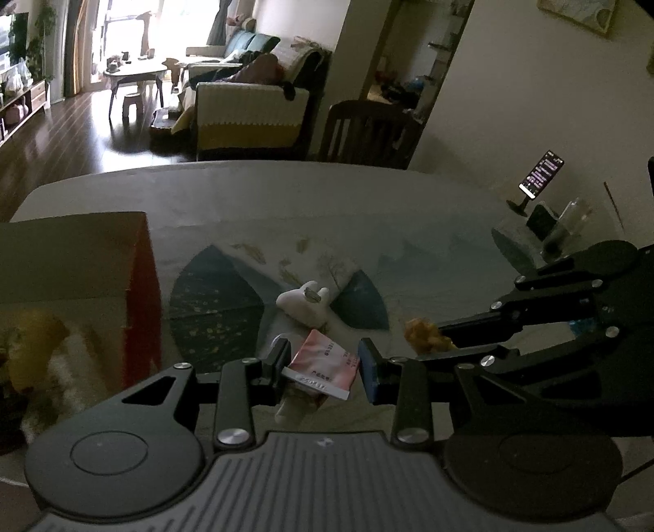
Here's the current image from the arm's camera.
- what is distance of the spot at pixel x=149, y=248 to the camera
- 0.235 m
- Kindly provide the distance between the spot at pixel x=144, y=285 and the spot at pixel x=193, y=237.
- 0.165 m
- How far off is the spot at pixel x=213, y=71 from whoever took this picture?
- 1.869 m
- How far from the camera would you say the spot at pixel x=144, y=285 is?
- 0.210 m
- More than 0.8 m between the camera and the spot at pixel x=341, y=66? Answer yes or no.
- yes
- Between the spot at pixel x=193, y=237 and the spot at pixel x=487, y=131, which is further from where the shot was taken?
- the spot at pixel x=487, y=131
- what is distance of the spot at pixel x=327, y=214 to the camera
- 0.470 m
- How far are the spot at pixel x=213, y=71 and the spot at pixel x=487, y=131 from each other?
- 2.013 m
